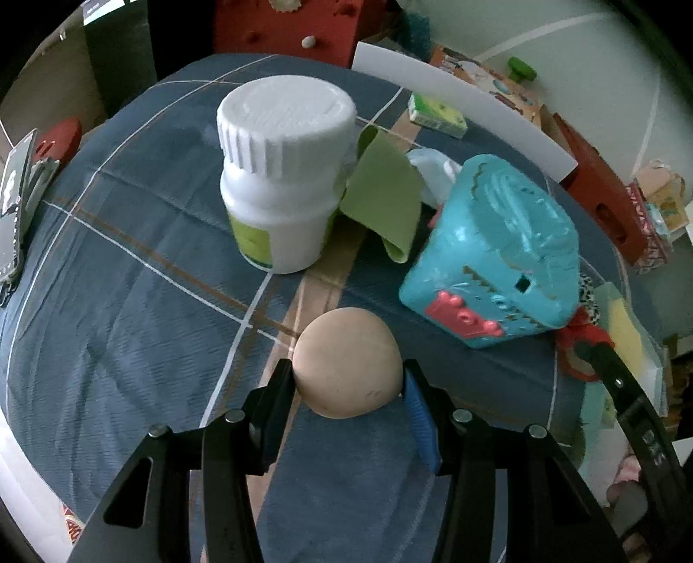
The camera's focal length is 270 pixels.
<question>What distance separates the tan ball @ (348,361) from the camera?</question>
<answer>10.8 cm or so.</answer>
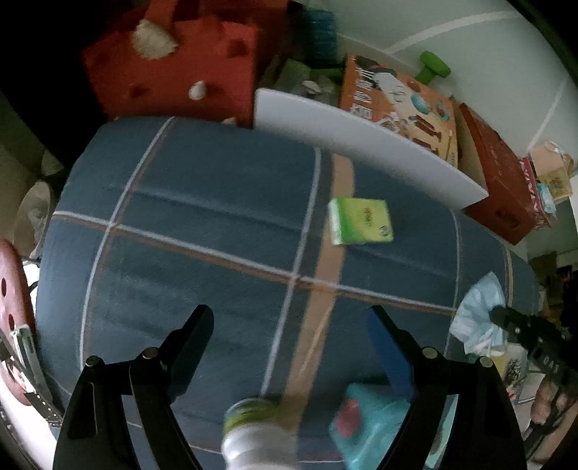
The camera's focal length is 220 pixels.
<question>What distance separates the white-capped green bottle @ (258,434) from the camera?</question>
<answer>11.9 cm or so.</answer>
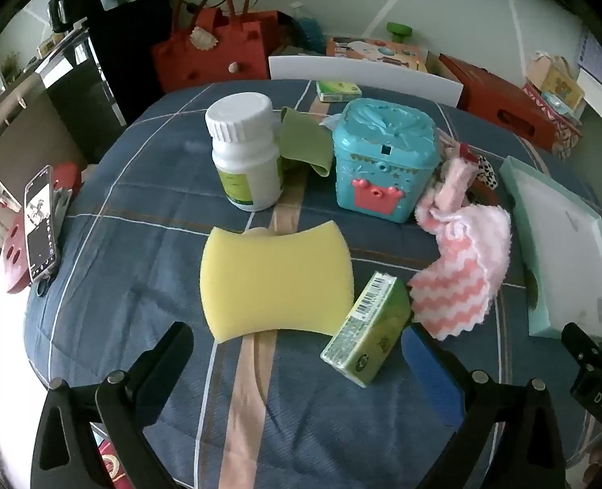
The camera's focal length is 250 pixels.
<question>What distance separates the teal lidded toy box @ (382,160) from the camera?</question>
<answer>15.9 cm or so.</answer>
